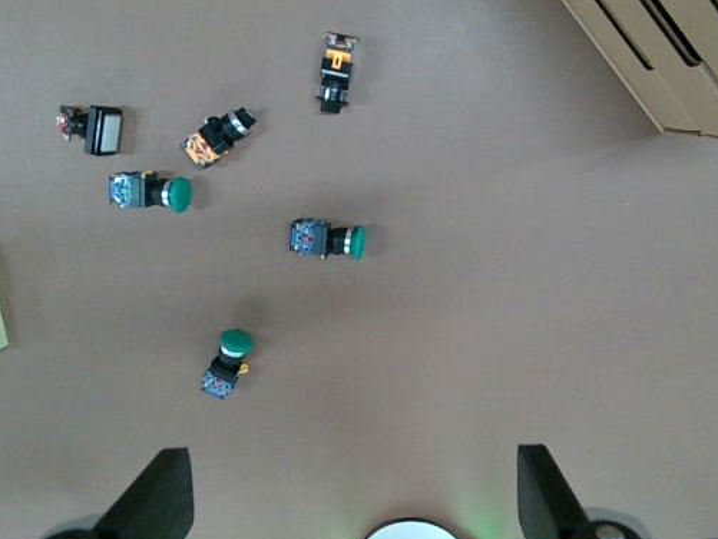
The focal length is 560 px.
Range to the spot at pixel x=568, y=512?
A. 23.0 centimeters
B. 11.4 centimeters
B. 11.4 centimeters
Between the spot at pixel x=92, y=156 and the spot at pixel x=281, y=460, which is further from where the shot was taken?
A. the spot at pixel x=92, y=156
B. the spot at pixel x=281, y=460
B. the spot at pixel x=281, y=460
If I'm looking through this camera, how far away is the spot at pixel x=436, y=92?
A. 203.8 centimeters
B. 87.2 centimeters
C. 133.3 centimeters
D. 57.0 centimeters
D. 57.0 centimeters
